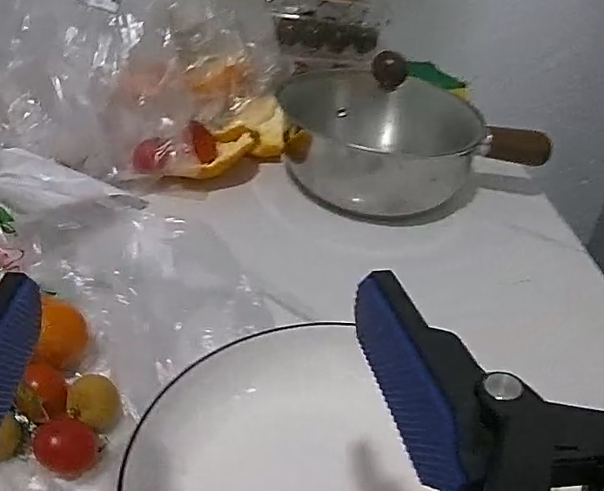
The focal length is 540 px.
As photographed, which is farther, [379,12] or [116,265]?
[379,12]

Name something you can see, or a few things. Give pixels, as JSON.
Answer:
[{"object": "crumpled clear bag", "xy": [32, 1]}, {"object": "lidded steel pot", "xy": [380, 149]}]

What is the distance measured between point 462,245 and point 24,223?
293mm

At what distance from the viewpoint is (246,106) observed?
46.8 cm

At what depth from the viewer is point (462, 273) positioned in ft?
1.169

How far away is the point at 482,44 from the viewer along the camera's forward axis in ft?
2.101

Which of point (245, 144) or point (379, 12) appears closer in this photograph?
point (245, 144)

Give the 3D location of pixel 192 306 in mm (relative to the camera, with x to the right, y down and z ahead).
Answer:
(-57, 34, 282)

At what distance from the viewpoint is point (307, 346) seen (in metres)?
0.255

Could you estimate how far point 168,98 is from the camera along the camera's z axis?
37.2cm

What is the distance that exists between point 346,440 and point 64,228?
0.623 ft

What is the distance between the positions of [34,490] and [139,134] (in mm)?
259

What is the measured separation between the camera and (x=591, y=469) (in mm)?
70

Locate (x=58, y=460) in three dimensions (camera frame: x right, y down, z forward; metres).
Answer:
(-0.092, 0.093, 0.191)

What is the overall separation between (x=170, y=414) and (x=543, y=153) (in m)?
0.345

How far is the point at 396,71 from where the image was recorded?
0.376m

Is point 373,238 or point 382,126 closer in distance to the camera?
point 373,238

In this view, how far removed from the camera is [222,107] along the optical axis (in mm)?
447
